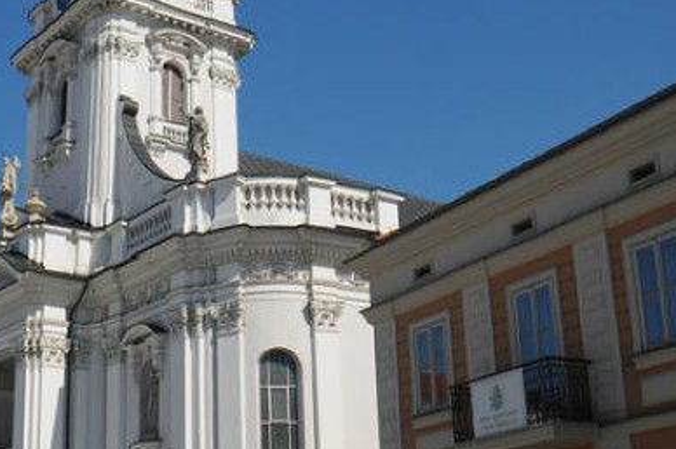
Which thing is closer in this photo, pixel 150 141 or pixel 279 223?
pixel 279 223

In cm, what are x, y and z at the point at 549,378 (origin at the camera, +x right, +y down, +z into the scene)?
(319, 233, 1808)

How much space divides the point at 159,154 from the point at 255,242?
822 cm

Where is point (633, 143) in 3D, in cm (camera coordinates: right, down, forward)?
(438, -121, 1787)

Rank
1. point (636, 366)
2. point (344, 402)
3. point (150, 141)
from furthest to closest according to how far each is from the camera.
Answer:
point (150, 141) → point (344, 402) → point (636, 366)

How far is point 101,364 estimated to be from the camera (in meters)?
35.5

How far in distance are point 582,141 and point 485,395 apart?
4291mm

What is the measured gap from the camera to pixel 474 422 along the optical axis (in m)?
19.2

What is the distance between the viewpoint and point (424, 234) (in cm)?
2180

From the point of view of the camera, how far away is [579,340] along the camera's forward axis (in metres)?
18.4

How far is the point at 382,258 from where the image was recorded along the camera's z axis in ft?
75.7

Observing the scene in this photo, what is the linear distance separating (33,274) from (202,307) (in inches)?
248

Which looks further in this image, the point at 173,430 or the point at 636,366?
the point at 173,430

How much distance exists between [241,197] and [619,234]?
15.9 meters

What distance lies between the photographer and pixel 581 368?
18.1 m

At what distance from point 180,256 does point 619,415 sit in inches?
674

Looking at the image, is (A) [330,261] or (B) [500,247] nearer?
(B) [500,247]

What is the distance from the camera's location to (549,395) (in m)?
17.9

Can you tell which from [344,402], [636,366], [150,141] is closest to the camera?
[636,366]

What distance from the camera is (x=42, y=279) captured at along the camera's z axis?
35.2 m

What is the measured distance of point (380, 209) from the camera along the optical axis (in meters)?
33.9

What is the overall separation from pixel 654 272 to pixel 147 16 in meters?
25.8

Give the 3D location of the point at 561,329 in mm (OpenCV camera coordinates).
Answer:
(3506, 1657, 18805)
